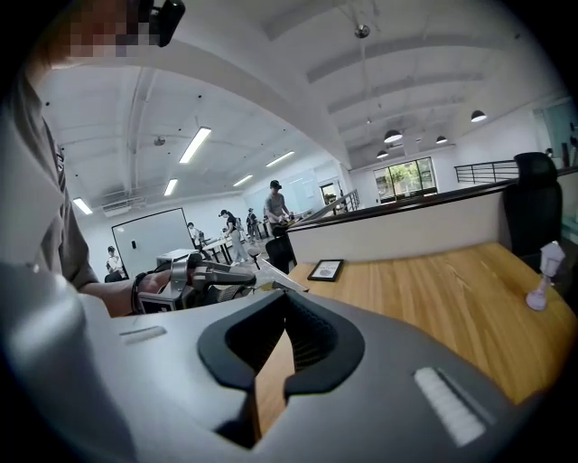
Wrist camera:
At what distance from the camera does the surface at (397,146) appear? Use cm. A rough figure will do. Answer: I'd say 476 cm.
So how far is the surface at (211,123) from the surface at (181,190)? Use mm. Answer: Just about 3611 mm.
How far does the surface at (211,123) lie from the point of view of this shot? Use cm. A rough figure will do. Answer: About 268 cm.
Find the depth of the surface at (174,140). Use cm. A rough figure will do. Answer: The camera is 258 cm from the surface at (174,140).
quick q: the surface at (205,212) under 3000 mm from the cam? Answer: No
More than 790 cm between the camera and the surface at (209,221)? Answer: No
